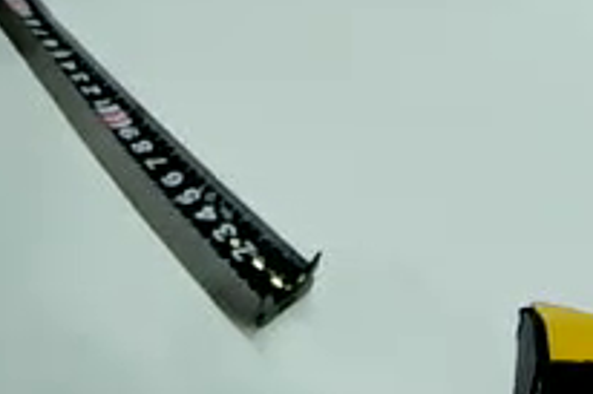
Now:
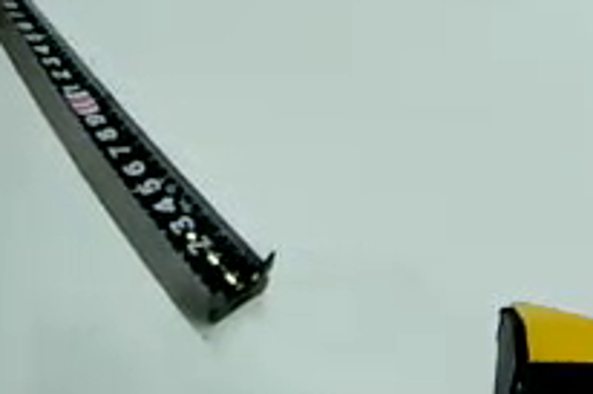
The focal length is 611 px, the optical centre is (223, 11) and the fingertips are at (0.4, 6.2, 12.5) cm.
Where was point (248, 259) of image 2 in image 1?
[293, 262]
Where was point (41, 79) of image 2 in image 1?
[70, 94]
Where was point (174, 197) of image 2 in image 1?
[214, 204]
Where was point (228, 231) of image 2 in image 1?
[271, 235]
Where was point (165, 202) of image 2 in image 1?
[206, 211]
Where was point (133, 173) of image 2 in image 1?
[172, 184]
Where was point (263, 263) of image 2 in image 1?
[308, 265]
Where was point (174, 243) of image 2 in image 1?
[218, 249]
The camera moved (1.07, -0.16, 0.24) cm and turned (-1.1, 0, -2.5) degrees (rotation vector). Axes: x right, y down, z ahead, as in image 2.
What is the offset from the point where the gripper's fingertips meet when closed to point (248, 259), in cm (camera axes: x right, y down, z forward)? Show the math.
Match in image 1: (293, 262)
Lens distortion: significant, but it mostly cancels in the depth
Without the rotation = (293, 262) rotated by (1.1, 0, 2.5) degrees = (282, 251)
Parallax in x = 282 - 248 = 34 px
Pixels from centre = 282 - 223 = 59 px
Depth = (focal length * move right - pixels from centre * move ahead) / parallax = (611 * 1.07 - 59 * 0.24) / 34 = (653.77 - 14.16) / 34 = 639.61 / 34 = 18.8 cm
Right of the camera ~ 0.8 cm
Down from the camera ~ 8.1 cm
Offset = (right, down, depth) - fingertips = (0.8, 8.1, 18.8) - (0.4, 6.2, 12.5) = (0.4, 1.9, 6.3) cm
Would closing now pinch that exact spot? no
